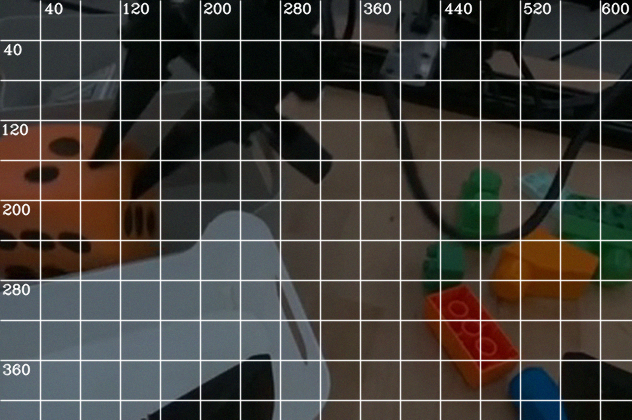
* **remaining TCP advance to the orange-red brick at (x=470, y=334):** 0.187m
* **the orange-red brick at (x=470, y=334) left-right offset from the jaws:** right by 0.054m
